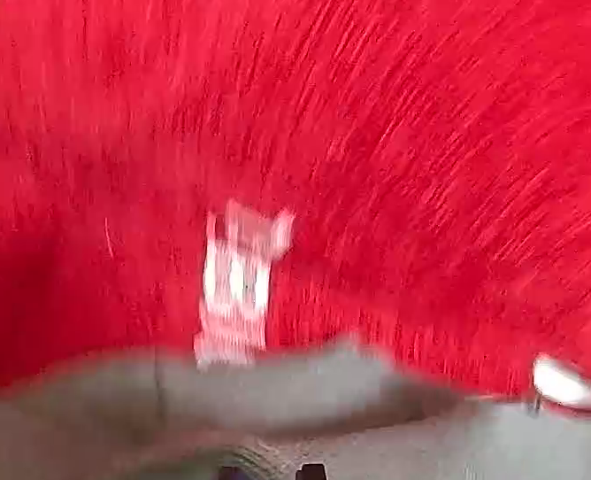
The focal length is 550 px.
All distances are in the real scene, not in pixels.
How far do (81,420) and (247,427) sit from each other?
0.228ft

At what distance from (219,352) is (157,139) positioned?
0.353 feet

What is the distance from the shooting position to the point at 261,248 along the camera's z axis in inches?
11.67

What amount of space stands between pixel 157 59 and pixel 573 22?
190mm

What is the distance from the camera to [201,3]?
226 millimetres

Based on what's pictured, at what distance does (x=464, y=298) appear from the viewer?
0.305 m

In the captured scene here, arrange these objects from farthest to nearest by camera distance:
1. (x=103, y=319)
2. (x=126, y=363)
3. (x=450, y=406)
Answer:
(x=450, y=406)
(x=103, y=319)
(x=126, y=363)

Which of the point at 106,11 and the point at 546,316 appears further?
the point at 546,316

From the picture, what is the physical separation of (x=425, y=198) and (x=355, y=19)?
9.3cm

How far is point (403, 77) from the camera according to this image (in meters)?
0.231

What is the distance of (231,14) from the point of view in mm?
226

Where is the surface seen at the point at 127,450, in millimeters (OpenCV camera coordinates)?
(-64, 78, 189)

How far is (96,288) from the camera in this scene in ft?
0.856

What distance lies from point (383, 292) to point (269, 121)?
0.121 m

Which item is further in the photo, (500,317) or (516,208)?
(500,317)

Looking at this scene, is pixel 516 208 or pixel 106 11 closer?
pixel 106 11

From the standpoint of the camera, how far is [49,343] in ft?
0.761

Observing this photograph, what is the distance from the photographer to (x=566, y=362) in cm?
34.7

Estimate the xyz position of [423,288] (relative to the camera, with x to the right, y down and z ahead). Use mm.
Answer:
(72, 26, 303)

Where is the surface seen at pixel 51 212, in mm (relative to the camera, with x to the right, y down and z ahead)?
(-136, -20, 287)

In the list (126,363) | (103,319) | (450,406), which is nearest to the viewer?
(126,363)

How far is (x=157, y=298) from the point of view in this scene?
0.263 metres

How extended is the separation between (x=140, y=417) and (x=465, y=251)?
18.3 centimetres
